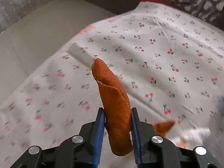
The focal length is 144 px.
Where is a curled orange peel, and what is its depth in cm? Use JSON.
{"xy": [113, 102], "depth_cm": 11.5}
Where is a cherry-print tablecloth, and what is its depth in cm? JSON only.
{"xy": [164, 55], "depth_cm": 28.1}
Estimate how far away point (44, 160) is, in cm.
6.1
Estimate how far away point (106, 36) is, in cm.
30.6
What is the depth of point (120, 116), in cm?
10.9
